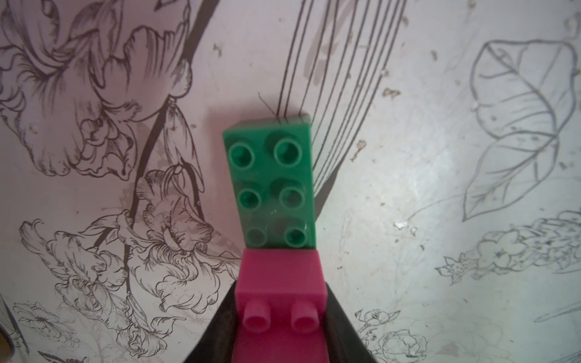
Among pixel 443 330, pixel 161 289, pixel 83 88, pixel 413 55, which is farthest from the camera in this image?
pixel 161 289

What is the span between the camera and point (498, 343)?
0.383 feet

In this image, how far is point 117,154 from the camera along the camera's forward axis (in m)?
0.105

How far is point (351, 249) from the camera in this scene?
106 millimetres

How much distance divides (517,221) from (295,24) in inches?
4.75

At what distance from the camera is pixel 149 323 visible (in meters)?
0.163

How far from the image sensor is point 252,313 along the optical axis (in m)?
0.068

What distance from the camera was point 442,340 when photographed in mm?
123

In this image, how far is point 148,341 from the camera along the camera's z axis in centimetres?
17.4

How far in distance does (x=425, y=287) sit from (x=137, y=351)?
9.41 inches

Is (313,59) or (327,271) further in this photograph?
(327,271)

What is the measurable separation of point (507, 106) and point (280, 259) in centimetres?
9.8

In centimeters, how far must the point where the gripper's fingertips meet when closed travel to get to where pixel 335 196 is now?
4.9

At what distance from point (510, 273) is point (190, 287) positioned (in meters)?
0.179

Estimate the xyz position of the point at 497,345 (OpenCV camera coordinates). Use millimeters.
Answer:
(125, 91, 118)

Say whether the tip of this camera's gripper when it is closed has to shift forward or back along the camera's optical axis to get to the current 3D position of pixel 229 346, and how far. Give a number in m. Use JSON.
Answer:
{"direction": "back", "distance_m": 0.029}

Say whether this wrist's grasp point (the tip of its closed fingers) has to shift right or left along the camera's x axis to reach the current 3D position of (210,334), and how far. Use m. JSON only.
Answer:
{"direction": "left", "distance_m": 0.023}

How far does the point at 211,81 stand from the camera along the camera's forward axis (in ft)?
0.275

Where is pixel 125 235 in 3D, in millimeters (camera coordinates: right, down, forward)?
(-97, 34, 127)

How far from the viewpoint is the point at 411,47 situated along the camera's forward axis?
0.230ft

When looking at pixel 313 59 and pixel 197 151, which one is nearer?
pixel 313 59

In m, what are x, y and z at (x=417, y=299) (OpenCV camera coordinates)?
(0.076, 0.063, 0.113)

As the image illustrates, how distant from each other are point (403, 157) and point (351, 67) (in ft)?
0.133

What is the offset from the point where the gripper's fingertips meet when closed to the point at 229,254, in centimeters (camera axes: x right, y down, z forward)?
(-3.1, -0.8, 2.5)

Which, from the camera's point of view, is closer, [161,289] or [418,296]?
[418,296]

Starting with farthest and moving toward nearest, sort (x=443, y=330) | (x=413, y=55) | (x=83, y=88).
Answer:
(x=443, y=330), (x=83, y=88), (x=413, y=55)

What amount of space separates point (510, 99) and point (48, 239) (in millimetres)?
260
